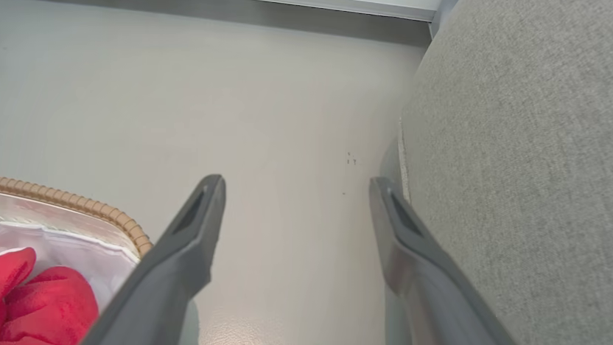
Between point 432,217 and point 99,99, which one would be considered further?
point 99,99

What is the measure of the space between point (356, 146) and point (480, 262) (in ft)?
1.019

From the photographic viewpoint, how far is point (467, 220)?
21.9 cm

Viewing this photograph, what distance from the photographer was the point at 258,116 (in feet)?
1.662

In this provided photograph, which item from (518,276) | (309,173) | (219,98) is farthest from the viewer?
(219,98)

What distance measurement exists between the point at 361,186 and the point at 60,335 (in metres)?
0.344

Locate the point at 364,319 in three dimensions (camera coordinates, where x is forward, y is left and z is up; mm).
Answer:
(384, -59, -152)

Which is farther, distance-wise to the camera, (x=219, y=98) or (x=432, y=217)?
(x=219, y=98)

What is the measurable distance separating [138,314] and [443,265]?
2.40 inches

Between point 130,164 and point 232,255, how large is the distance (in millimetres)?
180

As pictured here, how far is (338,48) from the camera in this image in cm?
60.2

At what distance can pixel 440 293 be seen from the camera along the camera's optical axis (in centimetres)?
7.3

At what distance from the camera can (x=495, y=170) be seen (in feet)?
0.658

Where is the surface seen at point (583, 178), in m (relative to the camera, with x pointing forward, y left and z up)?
(0.153, -0.114, -0.002)

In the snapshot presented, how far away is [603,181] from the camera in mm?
146

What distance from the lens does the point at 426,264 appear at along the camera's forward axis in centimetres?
7.9

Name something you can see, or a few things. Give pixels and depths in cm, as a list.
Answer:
- seat (586,151): 15.5 cm

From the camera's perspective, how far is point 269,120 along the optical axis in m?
0.506
